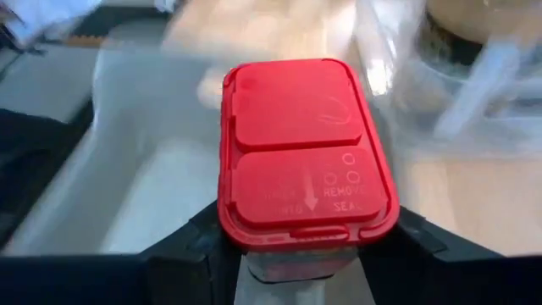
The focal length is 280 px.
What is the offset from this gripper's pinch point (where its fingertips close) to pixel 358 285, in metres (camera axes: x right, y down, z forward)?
(0.039, 0.057, 0.047)

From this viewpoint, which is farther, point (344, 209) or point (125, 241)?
point (125, 241)

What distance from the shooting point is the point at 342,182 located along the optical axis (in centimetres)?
7.3

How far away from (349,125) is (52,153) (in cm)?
24.7

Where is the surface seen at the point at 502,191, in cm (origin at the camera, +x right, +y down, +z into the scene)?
(15.4, 2.5, 18.2)

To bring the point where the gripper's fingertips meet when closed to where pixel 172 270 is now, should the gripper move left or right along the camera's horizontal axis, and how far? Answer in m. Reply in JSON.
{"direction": "left", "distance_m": 0.026}

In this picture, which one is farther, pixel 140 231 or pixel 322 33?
pixel 322 33

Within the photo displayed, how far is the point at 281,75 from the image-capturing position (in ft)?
0.30

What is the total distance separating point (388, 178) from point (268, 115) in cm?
3.9

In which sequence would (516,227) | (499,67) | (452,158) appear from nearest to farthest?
(499,67)
(516,227)
(452,158)

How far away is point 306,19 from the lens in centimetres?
31.2

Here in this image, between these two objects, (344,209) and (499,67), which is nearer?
(344,209)

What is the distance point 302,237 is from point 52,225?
0.661 ft

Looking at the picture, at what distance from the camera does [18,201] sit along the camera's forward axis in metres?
0.20

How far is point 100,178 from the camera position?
8.23 inches

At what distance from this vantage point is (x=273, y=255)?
0.08 metres

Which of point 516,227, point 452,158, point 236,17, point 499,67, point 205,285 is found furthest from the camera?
point 236,17

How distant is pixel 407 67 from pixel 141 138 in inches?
8.26

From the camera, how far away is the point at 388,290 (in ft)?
0.25

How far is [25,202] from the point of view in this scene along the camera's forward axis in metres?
0.20

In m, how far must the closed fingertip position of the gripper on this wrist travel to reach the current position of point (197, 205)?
0.10

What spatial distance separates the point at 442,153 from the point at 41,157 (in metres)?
0.31

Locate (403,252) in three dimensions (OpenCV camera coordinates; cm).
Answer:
(3.3, 2.5, 6.9)

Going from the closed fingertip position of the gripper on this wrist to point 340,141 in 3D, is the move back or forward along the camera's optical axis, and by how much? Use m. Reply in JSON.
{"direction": "back", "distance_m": 0.029}

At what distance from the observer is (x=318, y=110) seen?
8.5cm

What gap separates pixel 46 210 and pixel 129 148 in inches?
2.77

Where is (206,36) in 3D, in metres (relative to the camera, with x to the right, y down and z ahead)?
(-0.072, -0.129, 0.307)
